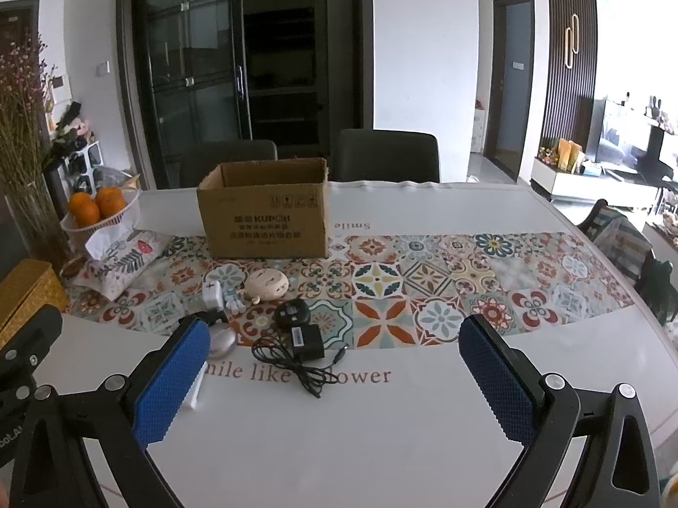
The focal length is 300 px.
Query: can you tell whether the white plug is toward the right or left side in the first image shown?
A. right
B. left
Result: B
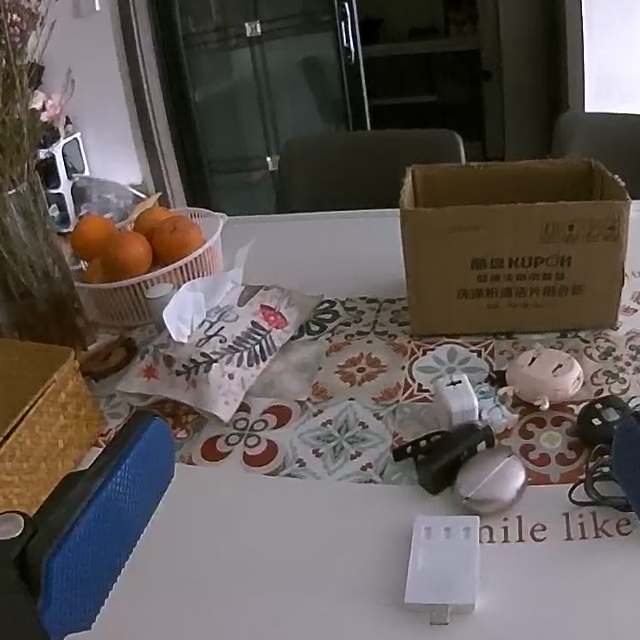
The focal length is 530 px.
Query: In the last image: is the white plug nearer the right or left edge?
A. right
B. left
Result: A
